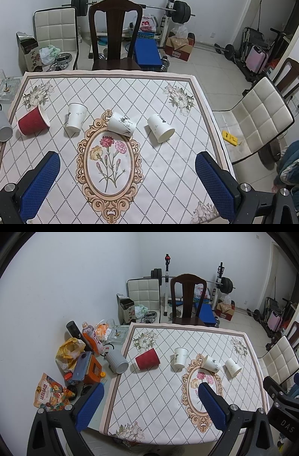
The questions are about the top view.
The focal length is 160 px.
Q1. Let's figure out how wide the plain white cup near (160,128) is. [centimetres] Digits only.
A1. 6

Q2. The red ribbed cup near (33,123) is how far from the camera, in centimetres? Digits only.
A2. 49

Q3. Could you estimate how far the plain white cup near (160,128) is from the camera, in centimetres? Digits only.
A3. 54

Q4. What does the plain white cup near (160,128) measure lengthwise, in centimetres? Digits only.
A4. 10

